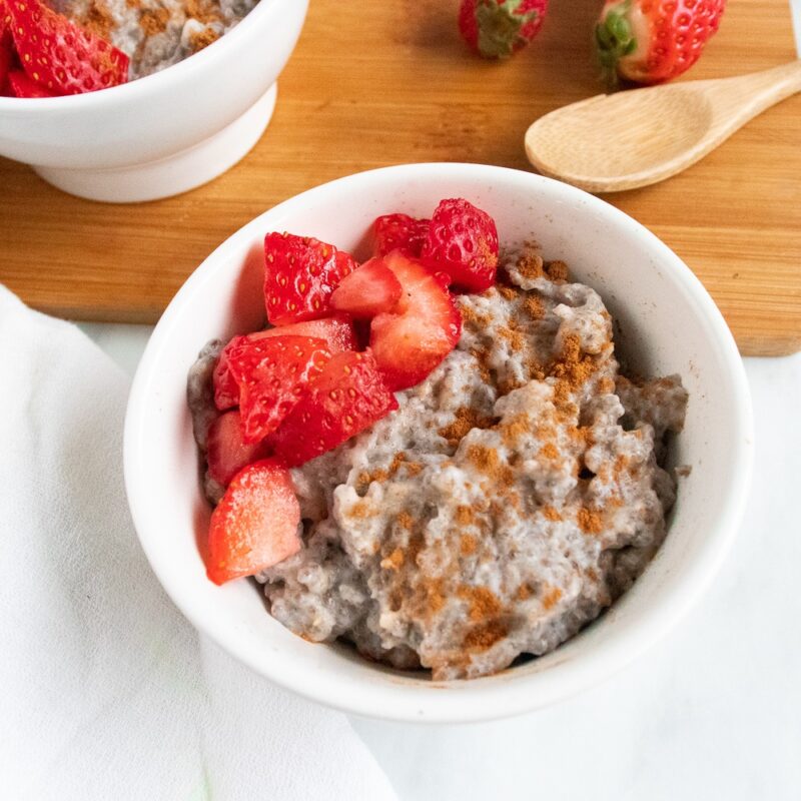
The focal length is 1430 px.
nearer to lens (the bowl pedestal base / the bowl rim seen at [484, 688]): The bowl rim.
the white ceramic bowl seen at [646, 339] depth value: 327 mm.
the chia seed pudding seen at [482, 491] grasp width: 97 mm.
